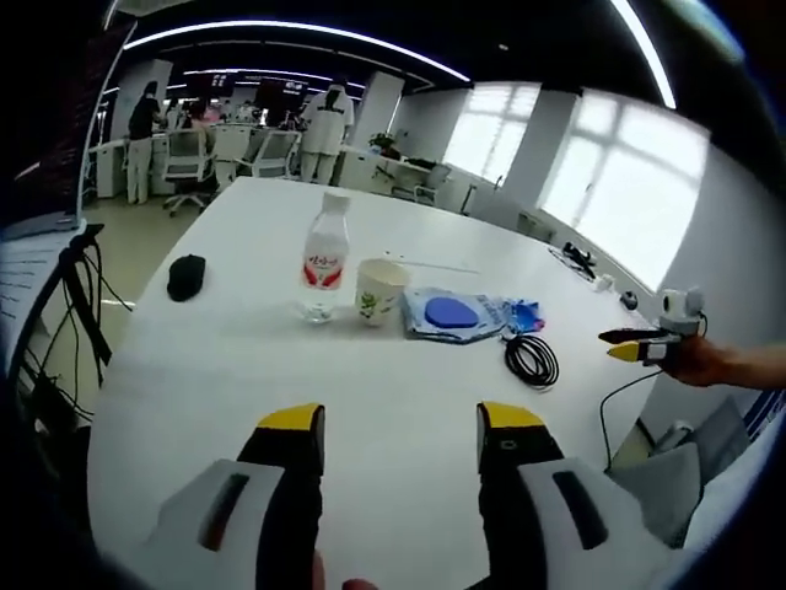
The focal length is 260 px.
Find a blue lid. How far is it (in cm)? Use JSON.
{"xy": [446, 312], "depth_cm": 44.8}
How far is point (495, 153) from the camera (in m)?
3.18
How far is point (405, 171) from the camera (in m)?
3.21
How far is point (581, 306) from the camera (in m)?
0.80
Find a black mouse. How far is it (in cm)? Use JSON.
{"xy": [187, 271], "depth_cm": 28.5}
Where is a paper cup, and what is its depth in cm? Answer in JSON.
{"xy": [383, 279], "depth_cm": 35.0}
